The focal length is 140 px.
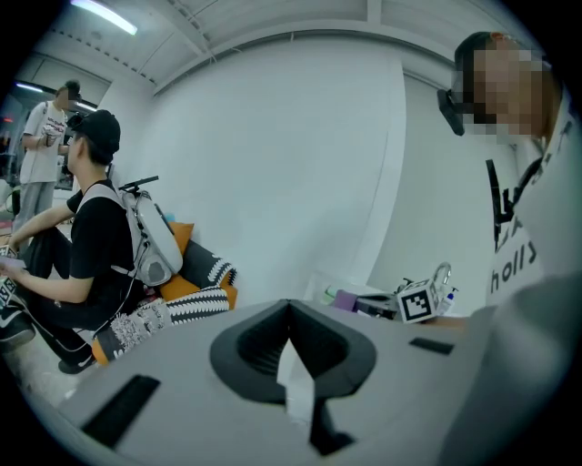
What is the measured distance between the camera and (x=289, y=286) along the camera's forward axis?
0.640 m

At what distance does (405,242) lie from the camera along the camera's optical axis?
0.641 meters

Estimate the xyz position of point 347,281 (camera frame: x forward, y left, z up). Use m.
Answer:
(0.563, -0.258, -0.215)

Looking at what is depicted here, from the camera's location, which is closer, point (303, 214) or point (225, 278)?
point (303, 214)

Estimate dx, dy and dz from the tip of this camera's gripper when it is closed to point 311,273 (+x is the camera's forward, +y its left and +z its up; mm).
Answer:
(498, -92, -130)

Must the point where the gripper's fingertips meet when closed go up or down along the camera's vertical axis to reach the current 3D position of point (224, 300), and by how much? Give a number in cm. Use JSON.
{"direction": "down", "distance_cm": 26.6}

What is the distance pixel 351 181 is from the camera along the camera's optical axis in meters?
0.557

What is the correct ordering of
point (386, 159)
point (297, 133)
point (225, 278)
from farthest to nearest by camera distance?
point (225, 278), point (297, 133), point (386, 159)

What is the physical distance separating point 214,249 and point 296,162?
0.677m

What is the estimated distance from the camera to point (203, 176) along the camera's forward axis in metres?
0.795

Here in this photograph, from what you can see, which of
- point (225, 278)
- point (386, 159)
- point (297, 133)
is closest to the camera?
point (386, 159)

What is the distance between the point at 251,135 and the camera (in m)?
0.693

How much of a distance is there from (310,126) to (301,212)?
1.518ft

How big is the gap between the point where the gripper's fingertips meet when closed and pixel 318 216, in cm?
52.1

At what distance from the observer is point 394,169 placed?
1.644 feet

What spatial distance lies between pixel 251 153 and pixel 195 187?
1.557ft

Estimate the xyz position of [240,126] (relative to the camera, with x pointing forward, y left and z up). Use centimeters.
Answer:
(71.6, 31.1, 68.3)

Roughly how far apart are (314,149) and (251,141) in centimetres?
37.4

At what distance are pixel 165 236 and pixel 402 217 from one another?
1.207 meters

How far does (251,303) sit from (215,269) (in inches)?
10.72

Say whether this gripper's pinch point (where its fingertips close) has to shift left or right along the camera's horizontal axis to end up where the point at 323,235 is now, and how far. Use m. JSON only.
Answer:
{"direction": "right", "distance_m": 0.141}

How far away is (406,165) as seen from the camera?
0.620 m

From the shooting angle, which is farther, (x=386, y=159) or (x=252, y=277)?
(x=252, y=277)

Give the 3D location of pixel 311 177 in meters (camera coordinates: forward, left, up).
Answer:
(0.605, -0.102, 0.261)

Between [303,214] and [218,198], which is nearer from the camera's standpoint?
[303,214]

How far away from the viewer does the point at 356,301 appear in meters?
0.311

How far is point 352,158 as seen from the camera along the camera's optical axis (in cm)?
55.2
